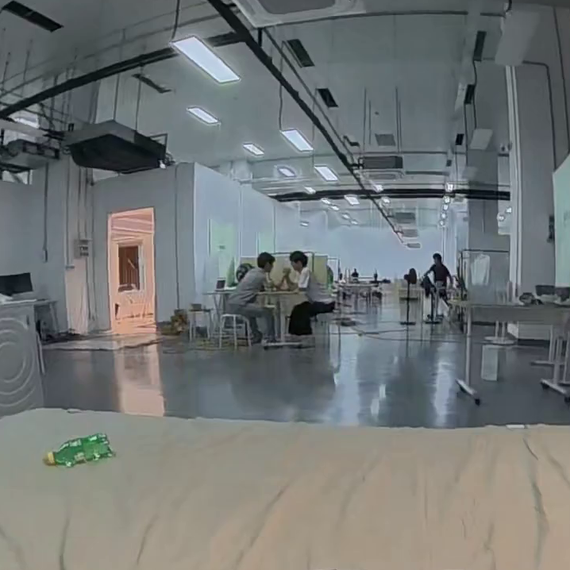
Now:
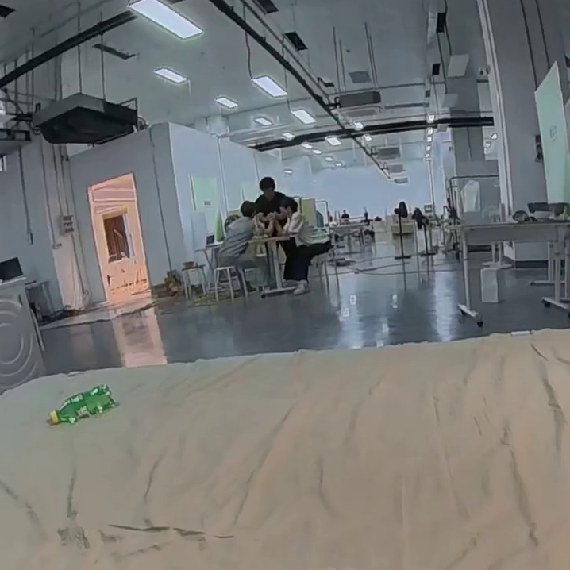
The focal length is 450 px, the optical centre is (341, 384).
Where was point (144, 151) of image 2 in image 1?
[167, 187]
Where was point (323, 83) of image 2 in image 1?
[348, 142]
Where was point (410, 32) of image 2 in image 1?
[439, 101]
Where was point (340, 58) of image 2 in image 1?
[368, 119]
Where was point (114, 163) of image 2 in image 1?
[137, 195]
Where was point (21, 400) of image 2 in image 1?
[18, 432]
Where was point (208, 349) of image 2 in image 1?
[206, 397]
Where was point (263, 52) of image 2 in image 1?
[294, 105]
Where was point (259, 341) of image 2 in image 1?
[257, 394]
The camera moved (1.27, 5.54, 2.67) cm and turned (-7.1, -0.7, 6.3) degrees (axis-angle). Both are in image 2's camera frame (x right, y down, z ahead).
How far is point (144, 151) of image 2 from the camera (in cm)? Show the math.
Same point in image 1: (167, 187)
Lens distortion: too large to triangulate
Depth by eye: about 648.9 cm
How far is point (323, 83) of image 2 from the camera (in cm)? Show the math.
Same point in image 1: (348, 142)
Lens distortion: too large to triangulate
Depth by eye: about 689.3 cm
